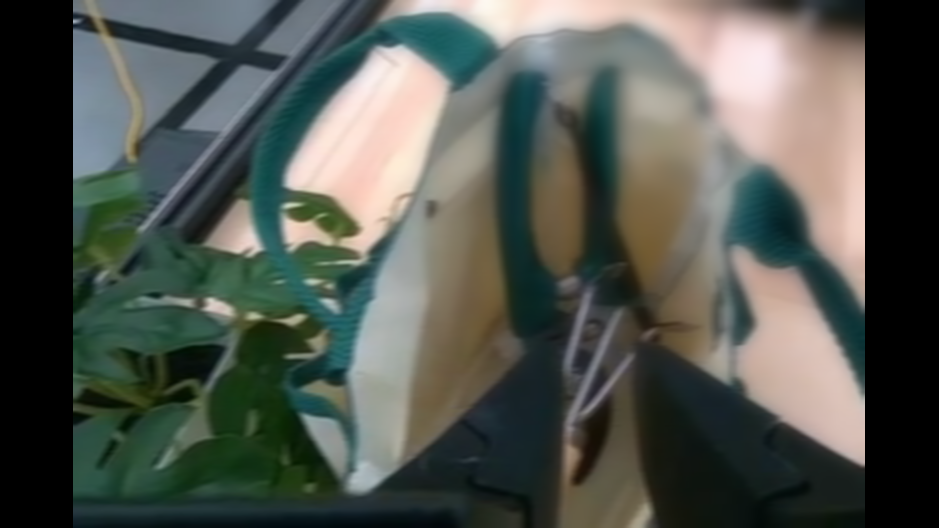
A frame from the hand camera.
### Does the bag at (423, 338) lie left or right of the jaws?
left

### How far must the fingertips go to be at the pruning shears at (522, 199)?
approx. 11.1 centimeters

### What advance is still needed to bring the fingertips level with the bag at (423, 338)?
approx. 5.4 centimeters

